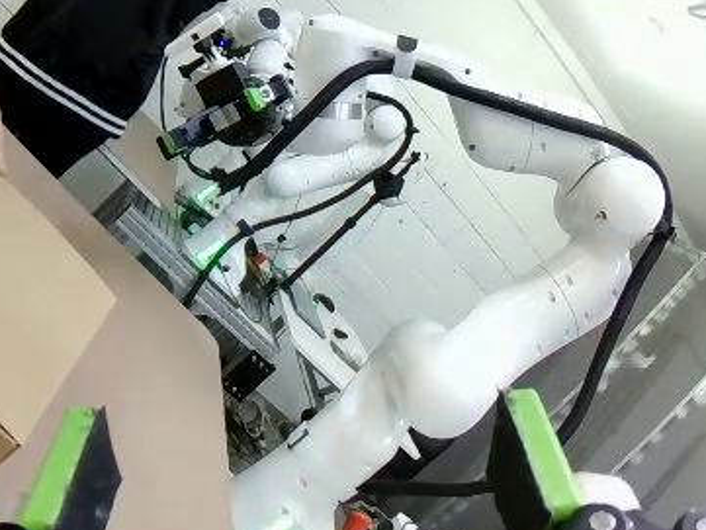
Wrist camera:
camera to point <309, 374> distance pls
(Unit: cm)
196.0 centimeters
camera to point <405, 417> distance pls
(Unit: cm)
87.8 centimeters
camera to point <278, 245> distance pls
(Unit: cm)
282.7 centimeters
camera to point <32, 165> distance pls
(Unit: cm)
84.2 centimeters
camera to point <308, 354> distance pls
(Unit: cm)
195.9 centimeters
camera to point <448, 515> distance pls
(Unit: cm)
379.3 centimeters
